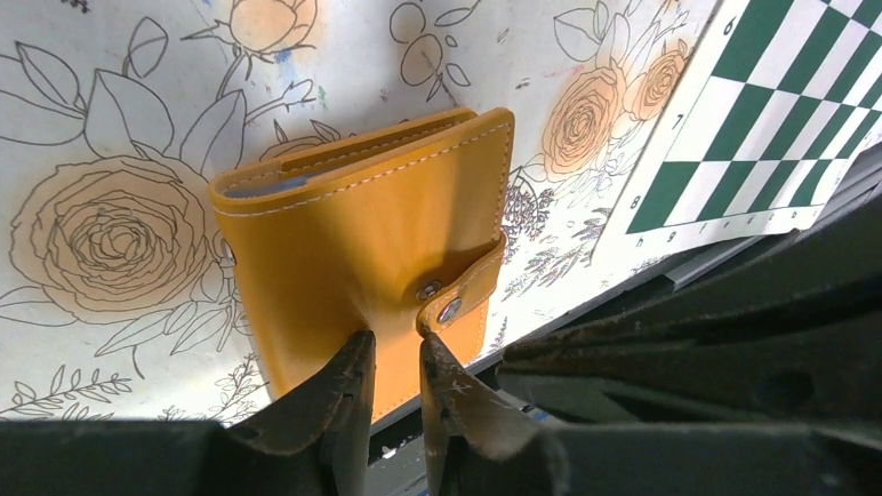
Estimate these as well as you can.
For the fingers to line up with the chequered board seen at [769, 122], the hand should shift 7.8in to the right.
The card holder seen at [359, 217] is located 1.9in from the end effector's fingertips.
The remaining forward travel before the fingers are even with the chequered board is 5.8in.
